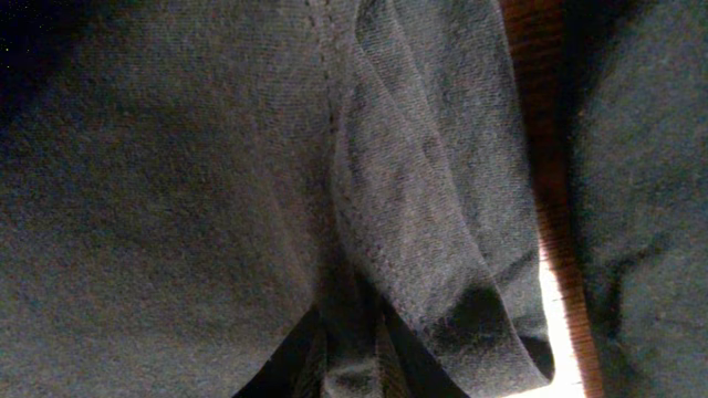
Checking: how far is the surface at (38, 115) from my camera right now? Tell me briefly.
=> The depth is 8.1 cm.
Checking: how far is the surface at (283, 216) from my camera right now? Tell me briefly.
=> Its depth is about 8.9 cm.
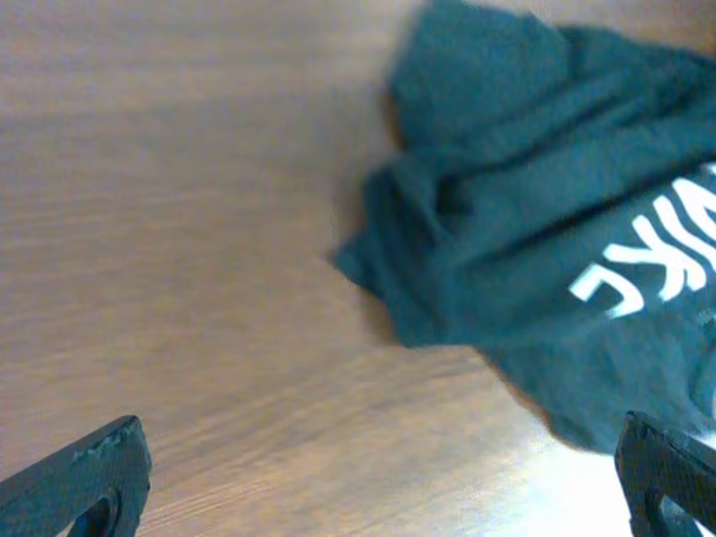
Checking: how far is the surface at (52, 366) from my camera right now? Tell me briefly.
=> The depth is 29.6 cm.
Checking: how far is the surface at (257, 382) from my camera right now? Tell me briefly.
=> Its depth is about 31.9 cm.
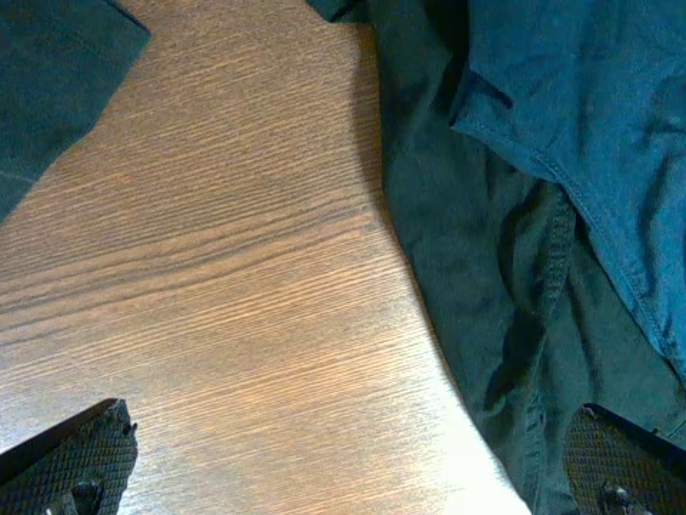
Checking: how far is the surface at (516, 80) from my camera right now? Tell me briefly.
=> The depth is 18.2 cm.
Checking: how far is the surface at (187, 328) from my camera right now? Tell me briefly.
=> Its depth is about 27.0 cm.
